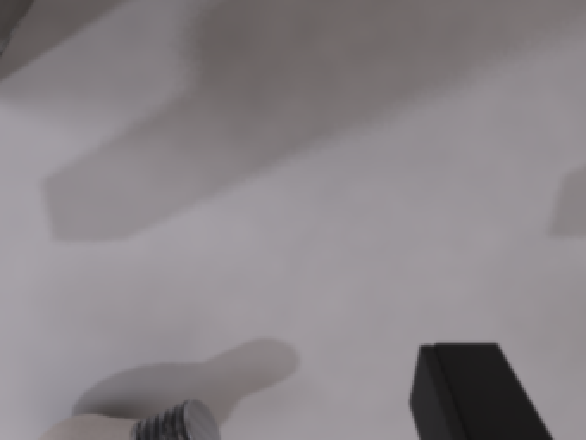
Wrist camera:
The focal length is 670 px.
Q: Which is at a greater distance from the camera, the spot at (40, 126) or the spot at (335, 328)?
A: The spot at (335, 328)
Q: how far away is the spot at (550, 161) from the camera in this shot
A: 10.7 centimetres
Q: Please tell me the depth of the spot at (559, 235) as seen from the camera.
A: 11.5 centimetres
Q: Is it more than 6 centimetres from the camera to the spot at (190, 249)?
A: Yes
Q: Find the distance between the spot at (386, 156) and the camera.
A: 10.5 centimetres
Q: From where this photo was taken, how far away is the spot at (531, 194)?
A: 11.0 centimetres
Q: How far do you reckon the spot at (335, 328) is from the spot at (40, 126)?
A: 6.0 centimetres
